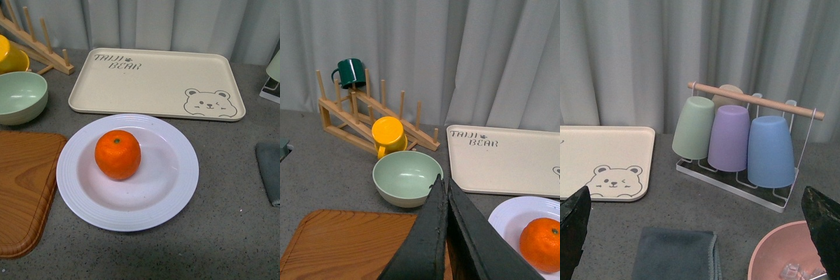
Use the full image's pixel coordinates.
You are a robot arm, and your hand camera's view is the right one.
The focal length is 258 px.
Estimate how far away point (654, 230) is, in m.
0.411
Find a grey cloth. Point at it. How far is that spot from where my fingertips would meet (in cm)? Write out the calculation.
Where the fingertips would meet: pixel (690, 193), depth ~ 10.0 cm
Grey cloth: pixel (676, 255), depth ~ 37.6 cm
Forward = object depth - fingertip depth = 37.6 - 10.0 = 27.6 cm
Right of the fingertips ~ 0.2 cm
Down from the fingertips ~ 15.5 cm
Straight-line distance = sqrt(forward**2 + right**2 + down**2) = sqrt(27.6**2 + 0.2**2 + 15.5**2) = 31.7 cm
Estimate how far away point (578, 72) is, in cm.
62.6
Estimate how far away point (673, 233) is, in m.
0.405
